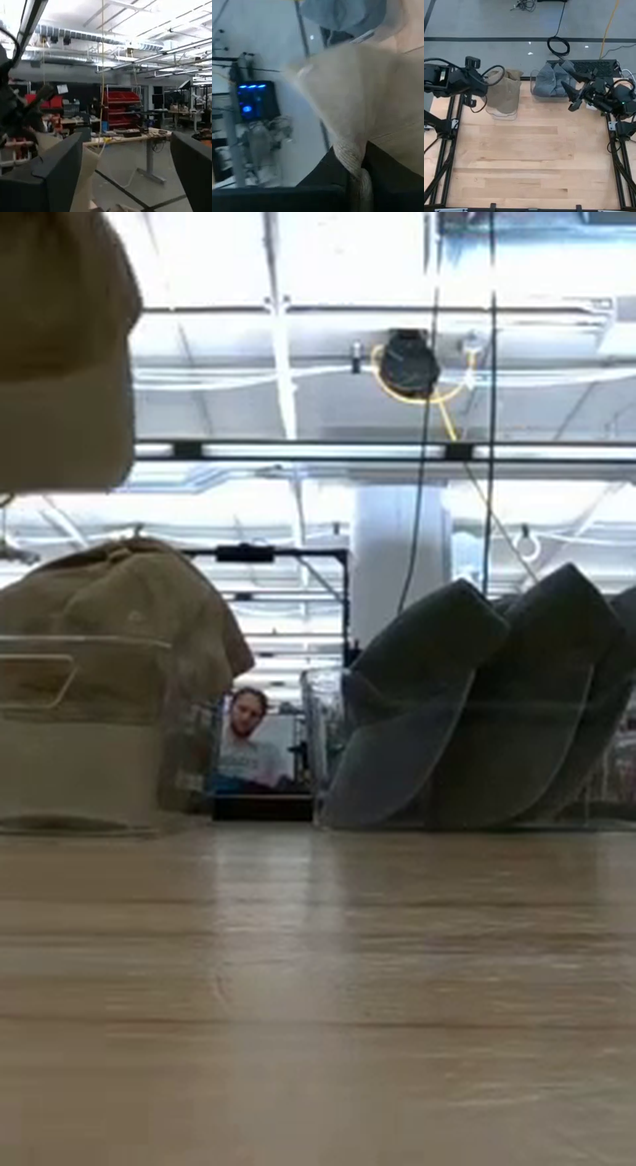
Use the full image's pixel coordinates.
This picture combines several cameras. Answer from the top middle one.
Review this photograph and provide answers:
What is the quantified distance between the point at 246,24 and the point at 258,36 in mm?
412

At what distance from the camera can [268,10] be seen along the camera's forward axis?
8.273 feet

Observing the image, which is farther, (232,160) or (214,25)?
(214,25)

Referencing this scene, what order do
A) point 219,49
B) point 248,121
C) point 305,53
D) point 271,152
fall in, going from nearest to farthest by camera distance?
1. point 305,53
2. point 248,121
3. point 271,152
4. point 219,49

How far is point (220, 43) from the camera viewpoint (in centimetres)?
384.7

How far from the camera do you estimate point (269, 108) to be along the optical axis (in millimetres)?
2474

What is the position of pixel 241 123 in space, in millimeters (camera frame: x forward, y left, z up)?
(2373, 872, -205)

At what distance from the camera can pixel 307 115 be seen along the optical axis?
211.2 centimetres

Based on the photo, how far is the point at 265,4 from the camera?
2.561 meters

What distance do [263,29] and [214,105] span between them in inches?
45.57

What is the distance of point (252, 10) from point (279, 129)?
171.2 centimetres

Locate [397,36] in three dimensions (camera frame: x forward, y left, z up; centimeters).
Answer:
(46.2, -18.8, 16.4)

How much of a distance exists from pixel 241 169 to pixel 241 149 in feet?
0.944

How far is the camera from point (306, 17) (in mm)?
449

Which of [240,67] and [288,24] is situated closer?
[288,24]

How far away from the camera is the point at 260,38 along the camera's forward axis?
8.970ft

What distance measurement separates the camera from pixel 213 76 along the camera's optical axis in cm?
303.6
